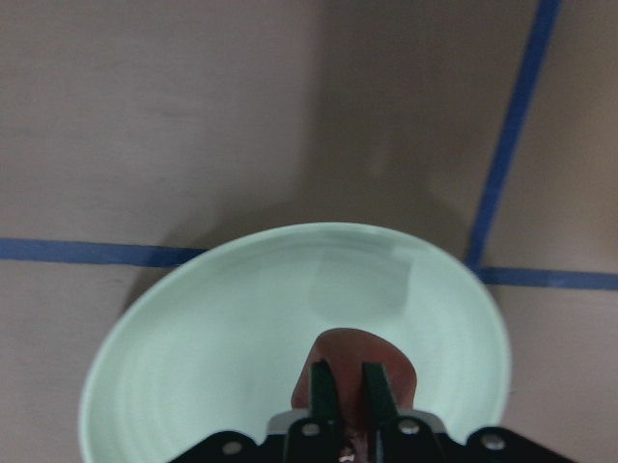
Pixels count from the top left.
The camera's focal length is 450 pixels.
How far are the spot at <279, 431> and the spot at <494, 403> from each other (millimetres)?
151 mm.
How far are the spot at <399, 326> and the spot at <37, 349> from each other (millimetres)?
171 mm.
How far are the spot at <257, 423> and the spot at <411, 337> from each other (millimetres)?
91 mm.
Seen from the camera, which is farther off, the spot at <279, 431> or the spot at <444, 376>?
The spot at <444, 376>.
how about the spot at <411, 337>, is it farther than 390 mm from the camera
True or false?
False.
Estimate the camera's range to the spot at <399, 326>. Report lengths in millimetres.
226 mm.
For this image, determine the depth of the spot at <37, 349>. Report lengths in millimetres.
205 mm.
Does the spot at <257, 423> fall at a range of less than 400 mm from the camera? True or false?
True.
